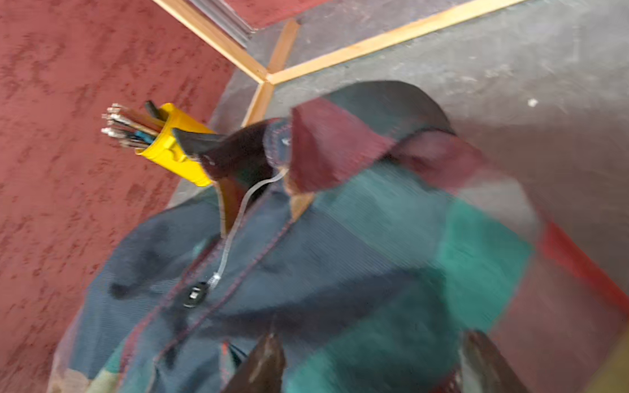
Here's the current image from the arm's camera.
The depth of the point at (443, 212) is 16.3 cm.
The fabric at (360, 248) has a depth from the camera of 19.6 cm.
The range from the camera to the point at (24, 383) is 75.0 cm.
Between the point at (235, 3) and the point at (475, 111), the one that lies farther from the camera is the point at (235, 3).
